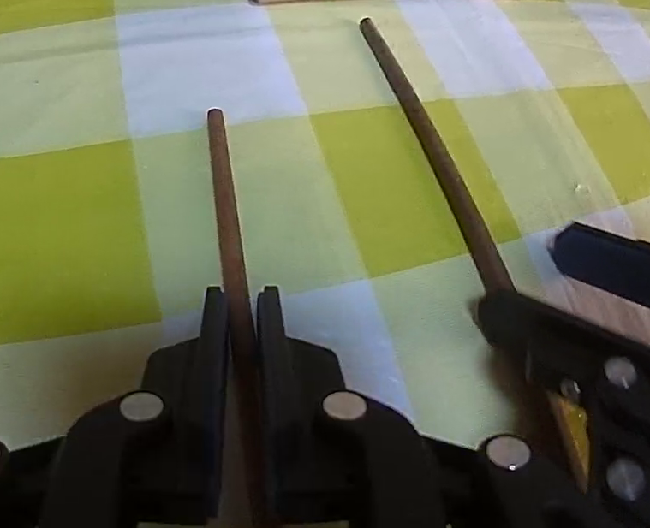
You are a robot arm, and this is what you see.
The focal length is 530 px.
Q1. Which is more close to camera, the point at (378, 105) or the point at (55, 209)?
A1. the point at (55, 209)

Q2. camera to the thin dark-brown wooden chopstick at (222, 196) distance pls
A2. 14.5 centimeters

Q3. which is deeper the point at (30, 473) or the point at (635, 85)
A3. the point at (635, 85)

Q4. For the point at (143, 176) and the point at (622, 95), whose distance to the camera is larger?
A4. the point at (622, 95)

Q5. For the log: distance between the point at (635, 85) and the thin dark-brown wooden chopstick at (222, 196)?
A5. 21.0 centimeters

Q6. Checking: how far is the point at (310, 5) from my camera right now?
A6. 18.5 centimeters

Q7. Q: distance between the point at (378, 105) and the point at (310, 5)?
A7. 5.3 centimeters

